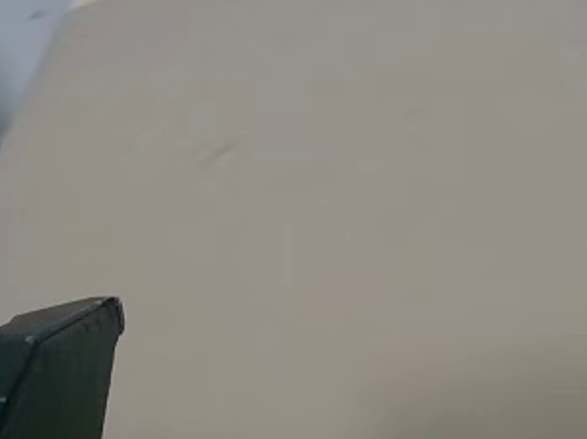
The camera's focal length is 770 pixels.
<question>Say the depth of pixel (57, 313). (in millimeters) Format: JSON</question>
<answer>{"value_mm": 90}</answer>
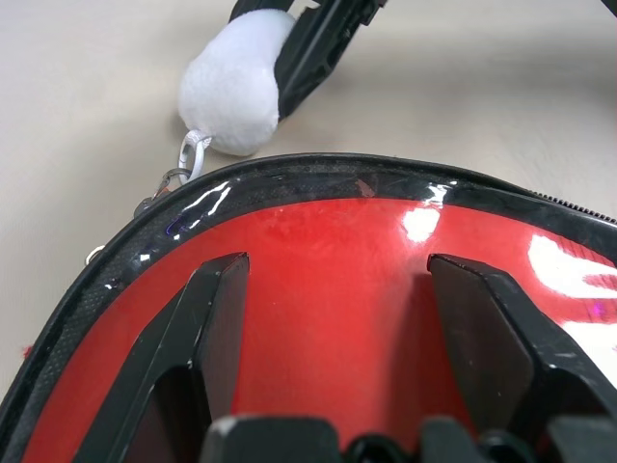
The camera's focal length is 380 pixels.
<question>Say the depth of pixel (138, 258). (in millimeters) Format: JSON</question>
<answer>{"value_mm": 110}</answer>
